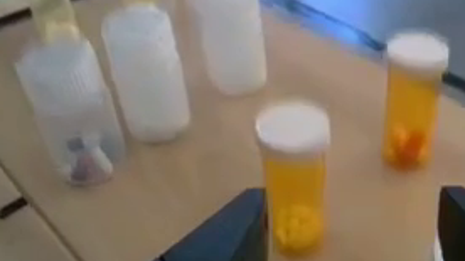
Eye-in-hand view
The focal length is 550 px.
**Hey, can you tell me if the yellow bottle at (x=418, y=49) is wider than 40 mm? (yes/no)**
no

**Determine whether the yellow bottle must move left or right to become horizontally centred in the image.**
left

